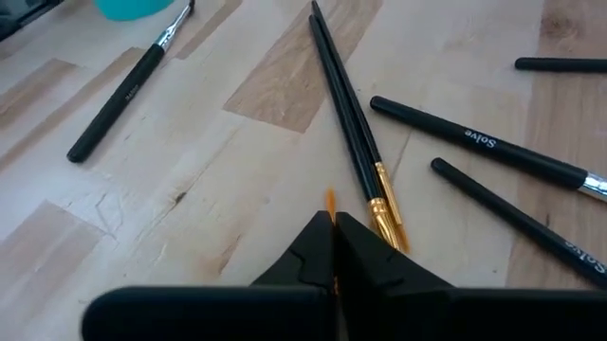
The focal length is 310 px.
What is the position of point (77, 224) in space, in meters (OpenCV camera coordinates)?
(-0.093, 0.022, 0.126)

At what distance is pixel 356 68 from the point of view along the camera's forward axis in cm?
16.1

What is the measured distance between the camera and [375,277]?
6.3 centimetres

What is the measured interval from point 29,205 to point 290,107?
12.4cm

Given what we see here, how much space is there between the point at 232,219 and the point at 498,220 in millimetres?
97

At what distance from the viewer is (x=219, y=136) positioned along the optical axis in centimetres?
14.5

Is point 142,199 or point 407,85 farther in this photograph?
point 407,85

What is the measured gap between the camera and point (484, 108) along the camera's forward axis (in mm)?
138

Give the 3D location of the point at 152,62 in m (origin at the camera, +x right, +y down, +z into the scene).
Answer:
(-0.087, -0.063, 0.176)

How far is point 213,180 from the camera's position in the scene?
131 mm

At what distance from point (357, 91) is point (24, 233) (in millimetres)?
158

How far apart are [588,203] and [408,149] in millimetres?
64

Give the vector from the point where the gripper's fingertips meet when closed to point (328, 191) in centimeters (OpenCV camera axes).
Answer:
(-0.1, -1.1, 1.3)

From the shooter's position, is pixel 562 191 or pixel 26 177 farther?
pixel 26 177

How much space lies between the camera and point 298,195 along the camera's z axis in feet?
0.404

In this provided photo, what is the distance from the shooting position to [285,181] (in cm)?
12.7

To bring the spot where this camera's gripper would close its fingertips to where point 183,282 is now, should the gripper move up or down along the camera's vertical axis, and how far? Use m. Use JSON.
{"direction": "down", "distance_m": 0.021}

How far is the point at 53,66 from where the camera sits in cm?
19.1

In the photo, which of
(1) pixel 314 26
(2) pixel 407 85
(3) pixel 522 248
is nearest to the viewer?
(3) pixel 522 248

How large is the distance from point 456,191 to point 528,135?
0.043 m

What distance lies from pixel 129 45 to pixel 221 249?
159mm

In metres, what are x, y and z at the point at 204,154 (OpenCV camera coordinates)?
(-0.045, -0.008, 0.140)

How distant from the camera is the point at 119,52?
193 mm

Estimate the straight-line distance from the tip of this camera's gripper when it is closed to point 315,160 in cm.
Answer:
3.3

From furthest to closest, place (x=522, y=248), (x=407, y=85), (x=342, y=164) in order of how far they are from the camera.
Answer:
(x=407, y=85) → (x=342, y=164) → (x=522, y=248)

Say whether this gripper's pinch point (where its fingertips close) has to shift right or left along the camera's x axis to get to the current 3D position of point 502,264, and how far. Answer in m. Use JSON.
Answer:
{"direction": "right", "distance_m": 0.055}
